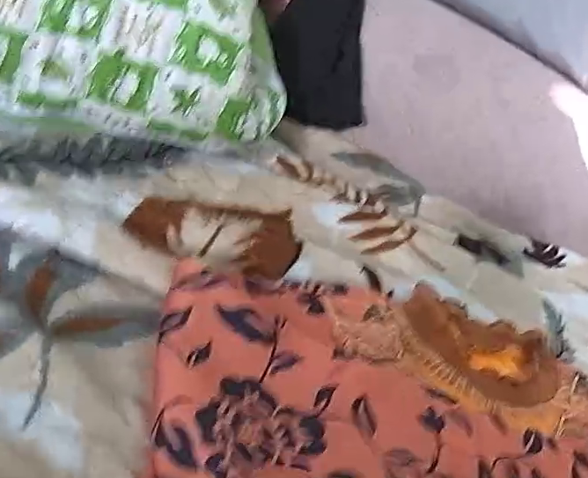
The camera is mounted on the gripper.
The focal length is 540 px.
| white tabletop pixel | not in the image |
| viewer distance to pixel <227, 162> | 468 mm |
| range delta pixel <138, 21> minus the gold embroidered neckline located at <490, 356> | -59 mm |
